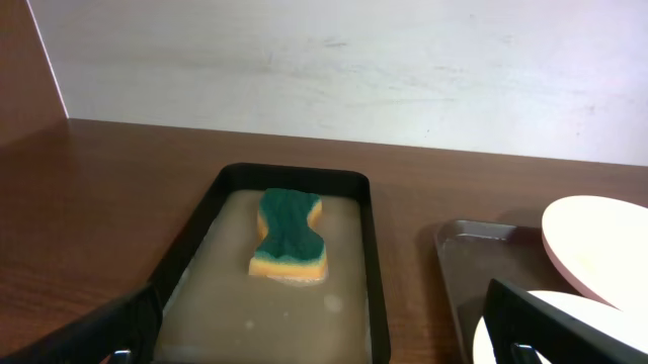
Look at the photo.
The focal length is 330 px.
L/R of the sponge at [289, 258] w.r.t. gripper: left
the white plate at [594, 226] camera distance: 39.1 centimeters
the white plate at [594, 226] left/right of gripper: right
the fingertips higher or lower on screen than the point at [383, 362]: higher
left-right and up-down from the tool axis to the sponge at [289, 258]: left: 3.3 centimeters and down: 12.7 centimeters
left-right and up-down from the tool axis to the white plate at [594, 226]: right: 32.5 centimeters and down: 14.7 centimeters
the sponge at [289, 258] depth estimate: 30.9 centimeters
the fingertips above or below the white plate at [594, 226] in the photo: below
